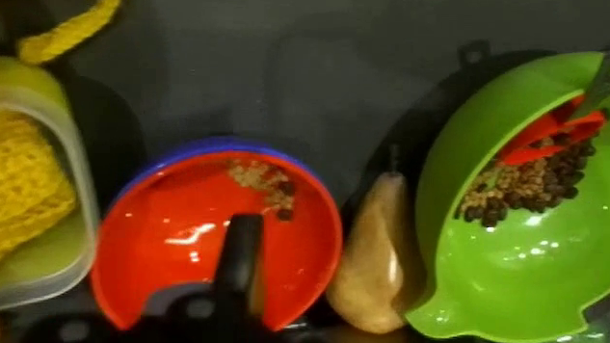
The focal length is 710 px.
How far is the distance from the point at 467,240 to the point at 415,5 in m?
0.168

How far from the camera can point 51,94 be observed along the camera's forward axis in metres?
0.326

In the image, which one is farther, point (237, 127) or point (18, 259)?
point (237, 127)

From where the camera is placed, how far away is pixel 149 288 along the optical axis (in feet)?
1.388

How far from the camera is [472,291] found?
0.459 metres

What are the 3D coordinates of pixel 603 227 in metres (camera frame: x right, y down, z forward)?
(0.204, 0.039, 0.478)

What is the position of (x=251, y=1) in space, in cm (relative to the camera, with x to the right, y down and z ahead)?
(-2.8, -9.0, 37.4)

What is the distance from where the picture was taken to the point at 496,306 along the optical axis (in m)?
0.460

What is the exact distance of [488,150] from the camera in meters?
0.349

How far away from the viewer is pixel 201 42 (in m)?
0.380

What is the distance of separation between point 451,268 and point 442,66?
128mm

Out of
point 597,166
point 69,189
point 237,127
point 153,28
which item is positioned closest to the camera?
point 69,189

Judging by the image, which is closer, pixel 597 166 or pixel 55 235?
pixel 55 235

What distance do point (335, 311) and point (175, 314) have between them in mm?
365

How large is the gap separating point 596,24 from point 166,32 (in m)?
0.263

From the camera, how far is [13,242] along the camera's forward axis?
345 millimetres

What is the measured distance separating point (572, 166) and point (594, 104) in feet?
0.406

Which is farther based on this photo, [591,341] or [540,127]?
[591,341]

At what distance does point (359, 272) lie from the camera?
434 millimetres

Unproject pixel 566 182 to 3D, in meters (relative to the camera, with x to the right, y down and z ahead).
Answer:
(0.179, 0.008, 0.478)

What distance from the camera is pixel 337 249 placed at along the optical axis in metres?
0.410

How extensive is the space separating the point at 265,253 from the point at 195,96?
0.116 meters

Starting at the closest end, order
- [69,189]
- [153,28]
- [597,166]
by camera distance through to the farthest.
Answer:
[69,189] < [153,28] < [597,166]
